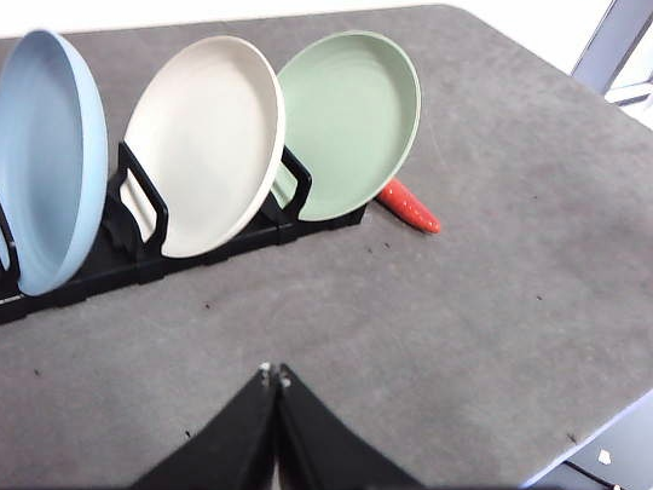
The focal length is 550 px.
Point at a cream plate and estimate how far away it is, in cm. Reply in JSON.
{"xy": [203, 143], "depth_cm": 52.6}
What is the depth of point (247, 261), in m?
0.53
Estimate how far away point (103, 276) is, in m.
0.47
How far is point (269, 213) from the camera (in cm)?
55.8
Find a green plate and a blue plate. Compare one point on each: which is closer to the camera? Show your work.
Green plate: at (347, 124), depth: about 56.8 cm
Blue plate: at (46, 162), depth: about 45.9 cm
Compare the depths: 45.9 < 56.8
Answer: blue plate
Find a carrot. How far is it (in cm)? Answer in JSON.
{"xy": [411, 207], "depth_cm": 60.3}
